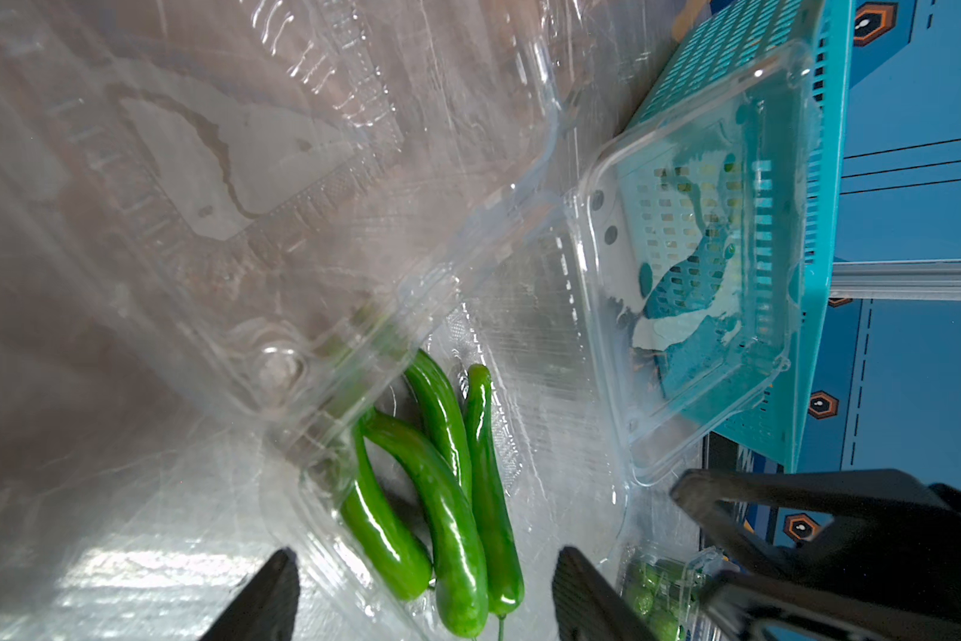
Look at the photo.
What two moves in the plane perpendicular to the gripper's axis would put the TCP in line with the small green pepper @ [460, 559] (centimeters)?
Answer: Right 1.1 cm / down 5.4 cm
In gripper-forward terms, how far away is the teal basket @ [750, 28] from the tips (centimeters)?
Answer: 24.4 cm
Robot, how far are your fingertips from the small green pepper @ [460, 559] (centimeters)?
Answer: 6.9 cm
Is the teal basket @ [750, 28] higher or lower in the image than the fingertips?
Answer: Higher
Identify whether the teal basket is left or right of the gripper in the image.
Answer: Right
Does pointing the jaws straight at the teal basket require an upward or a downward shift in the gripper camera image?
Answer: Up
